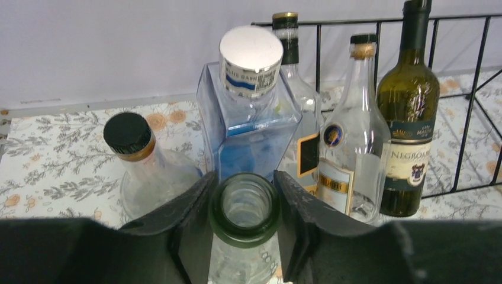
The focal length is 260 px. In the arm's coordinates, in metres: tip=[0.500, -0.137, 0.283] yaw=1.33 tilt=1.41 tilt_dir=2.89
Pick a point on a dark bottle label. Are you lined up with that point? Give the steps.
Dark bottle label: pixel (412, 133)
Spot straight below the gripper: (231, 248)
Offset right in the image ≈ 0.221 m
Offset up in the image ≈ 0.120 m
Image right, in the arm's axes = (cos(yaw), sin(yaw)) = (cos(1.33), sin(1.33)) = (0.238, 0.971)
Image up, in the arm's axes = (-sin(yaw), cos(yaw)) = (-0.971, 0.238)
Move = offset right * image right + offset up * image up = 0.221 * (0.238, 0.971) + 0.120 * (-0.971, 0.238) = (-0.064, 0.243) m
New position = tip + move = (0.500, -0.137) + (-0.064, 0.243) = (0.436, 0.106) m
Distance to move = sqrt((-0.064)^2 + 0.243^2) = 0.251 m
Lined up (within 0.02 m)? 0.251 >= 0.02, so no
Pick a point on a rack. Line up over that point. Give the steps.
Rack: pixel (330, 23)
Spot straight below the gripper: (231, 248)
Offset right in the image ≈ 0.102 m
Offset up in the image ≈ 0.228 m
Image right, in the arm's axes = (cos(yaw), sin(yaw)) = (cos(1.33), sin(1.33)) = (0.238, 0.971)
Image up, in the arm's axes = (-sin(yaw), cos(yaw)) = (-0.971, 0.238)
Move = offset right * image right + offset up * image up = 0.102 * (0.238, 0.971) + 0.228 * (-0.971, 0.238) = (-0.197, 0.153) m
New position = tip + move = (0.500, -0.137) + (-0.197, 0.153) = (0.303, 0.016) m
Distance to move = sqrt((-0.197)^2 + 0.153^2) = 0.249 m
Lined up before moving (within 0.02 m)? 0.249 >= 0.02, so no
